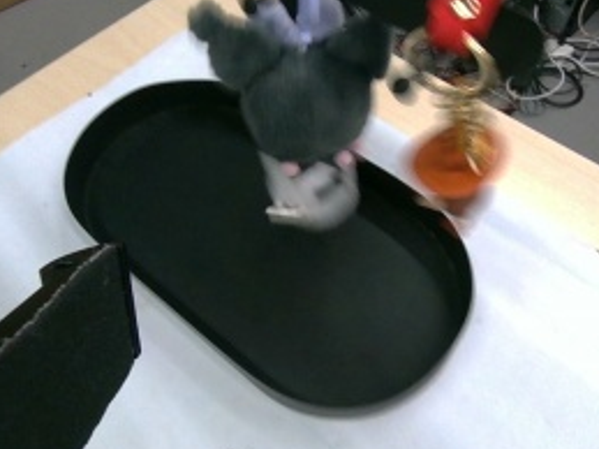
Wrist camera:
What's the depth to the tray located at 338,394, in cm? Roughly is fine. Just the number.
28
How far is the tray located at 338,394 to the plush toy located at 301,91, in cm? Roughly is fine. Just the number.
16
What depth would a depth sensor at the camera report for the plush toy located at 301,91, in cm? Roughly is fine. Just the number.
23
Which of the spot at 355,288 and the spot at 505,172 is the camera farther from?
spot at 505,172
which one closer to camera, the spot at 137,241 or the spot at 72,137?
spot at 137,241
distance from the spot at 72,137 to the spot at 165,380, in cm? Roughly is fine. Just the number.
22
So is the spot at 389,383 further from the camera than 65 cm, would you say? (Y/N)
N.
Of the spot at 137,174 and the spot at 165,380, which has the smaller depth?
spot at 165,380
